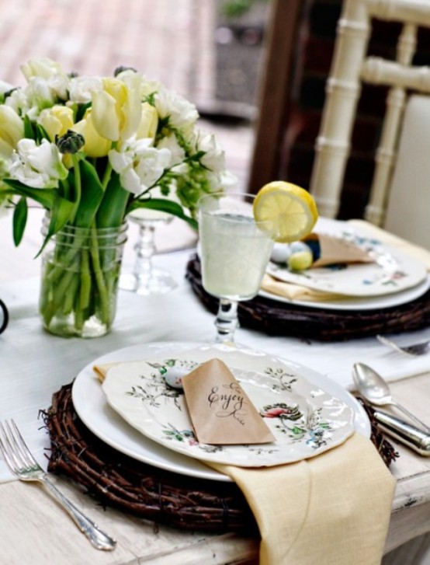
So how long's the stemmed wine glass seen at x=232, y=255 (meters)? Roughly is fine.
about 0.16 m
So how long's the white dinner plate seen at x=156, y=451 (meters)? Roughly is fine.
about 0.26 m
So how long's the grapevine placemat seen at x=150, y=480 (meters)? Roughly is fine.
about 0.30 m
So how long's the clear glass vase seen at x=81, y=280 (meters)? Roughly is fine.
about 0.12 m
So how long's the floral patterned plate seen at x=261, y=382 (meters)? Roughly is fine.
about 0.24 m
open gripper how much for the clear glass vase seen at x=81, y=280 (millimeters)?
about 84 mm
